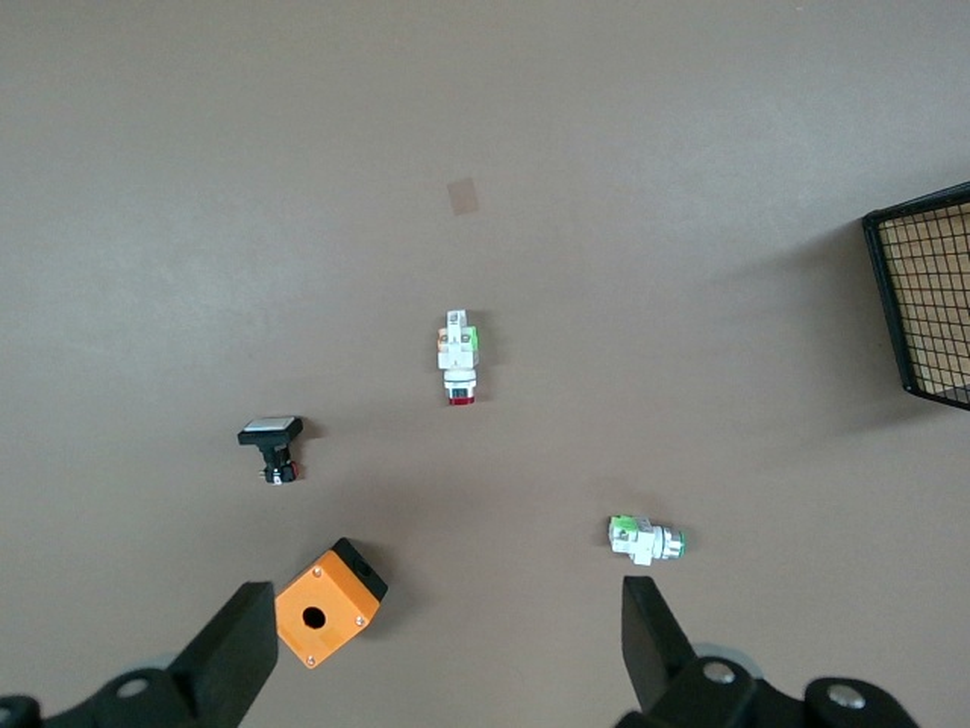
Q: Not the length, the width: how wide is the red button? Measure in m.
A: 0.035 m.
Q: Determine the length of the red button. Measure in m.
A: 0.082 m.
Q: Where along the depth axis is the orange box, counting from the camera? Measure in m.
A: 0.519 m.
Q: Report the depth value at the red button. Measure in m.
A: 0.504 m.
